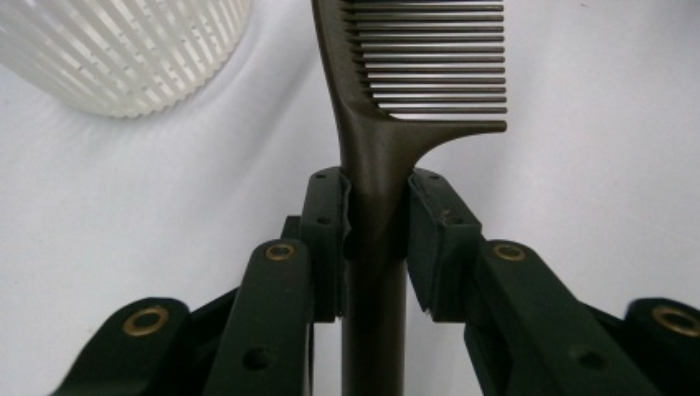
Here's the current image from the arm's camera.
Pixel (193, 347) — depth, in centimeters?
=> About 6.3 centimeters
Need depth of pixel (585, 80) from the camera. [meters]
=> About 0.195 meters
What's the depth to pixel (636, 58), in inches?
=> About 7.8 inches
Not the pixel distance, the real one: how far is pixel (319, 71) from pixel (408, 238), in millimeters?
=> About 130 millimeters
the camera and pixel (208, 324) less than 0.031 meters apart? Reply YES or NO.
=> NO
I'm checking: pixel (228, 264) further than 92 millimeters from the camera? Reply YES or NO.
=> YES
